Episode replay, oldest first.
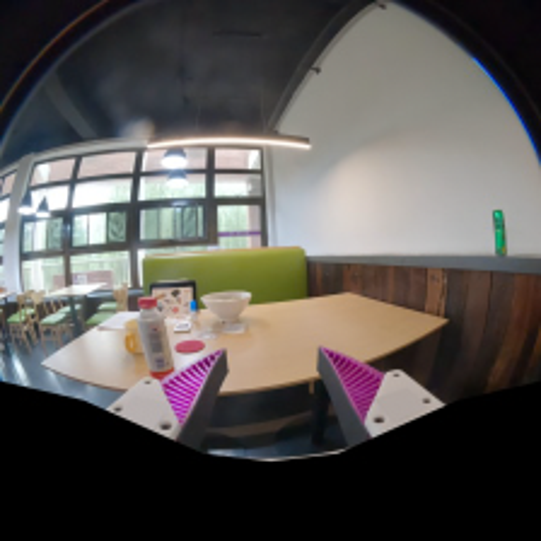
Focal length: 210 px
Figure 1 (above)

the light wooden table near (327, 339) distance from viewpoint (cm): 57.0
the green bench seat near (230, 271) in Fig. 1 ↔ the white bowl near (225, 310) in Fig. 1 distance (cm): 81.5
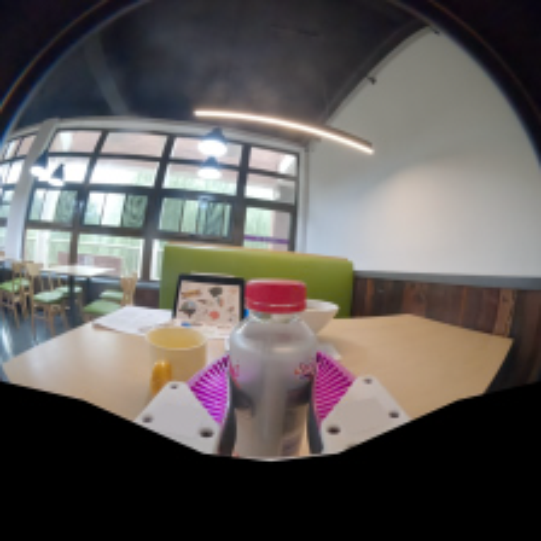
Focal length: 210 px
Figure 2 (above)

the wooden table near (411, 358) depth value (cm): 38.0
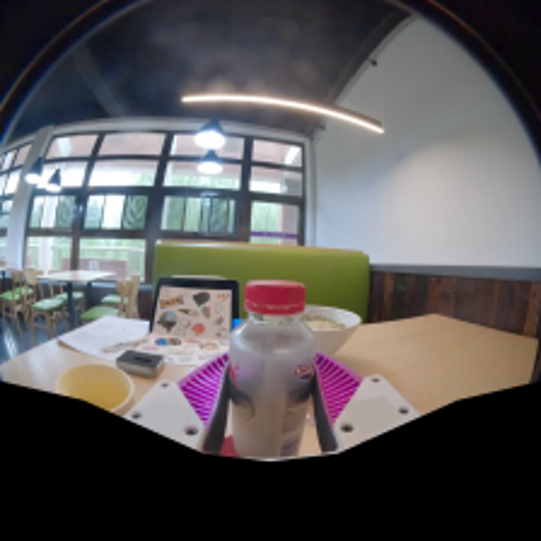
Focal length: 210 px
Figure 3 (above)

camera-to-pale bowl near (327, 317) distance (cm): 46.1
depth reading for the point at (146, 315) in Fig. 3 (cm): 243.4
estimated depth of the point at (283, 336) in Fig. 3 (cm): 10.3
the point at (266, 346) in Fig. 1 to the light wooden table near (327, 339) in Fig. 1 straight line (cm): 17.4
